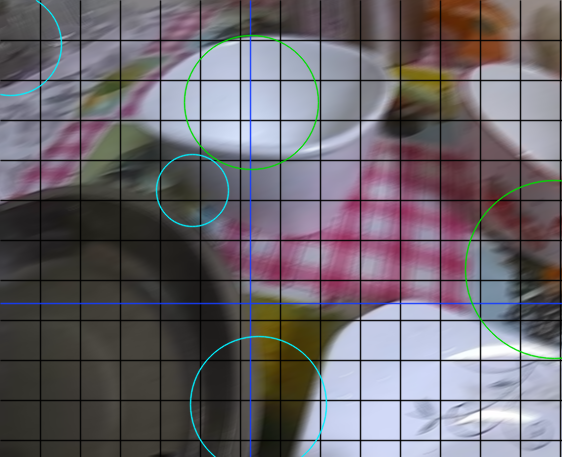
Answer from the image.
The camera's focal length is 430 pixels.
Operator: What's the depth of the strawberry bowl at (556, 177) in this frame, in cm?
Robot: 14.3 centimeters
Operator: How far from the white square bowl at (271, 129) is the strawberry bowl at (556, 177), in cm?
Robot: 16.1 centimeters
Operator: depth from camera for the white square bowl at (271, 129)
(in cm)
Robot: 25.5 centimeters
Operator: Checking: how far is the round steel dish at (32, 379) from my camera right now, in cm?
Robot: 15.8 centimeters
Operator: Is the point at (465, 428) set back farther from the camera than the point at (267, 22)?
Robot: No
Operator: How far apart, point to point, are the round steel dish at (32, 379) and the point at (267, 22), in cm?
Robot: 39.8 centimeters
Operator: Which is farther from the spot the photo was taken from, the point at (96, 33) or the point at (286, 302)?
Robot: The point at (96, 33)
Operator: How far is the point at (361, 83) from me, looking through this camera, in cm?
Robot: 21.1 centimeters
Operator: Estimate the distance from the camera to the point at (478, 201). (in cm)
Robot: 20.1 centimeters
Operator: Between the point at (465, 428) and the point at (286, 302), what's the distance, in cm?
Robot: 9.1 centimeters
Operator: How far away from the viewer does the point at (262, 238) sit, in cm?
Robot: 21.1 centimeters
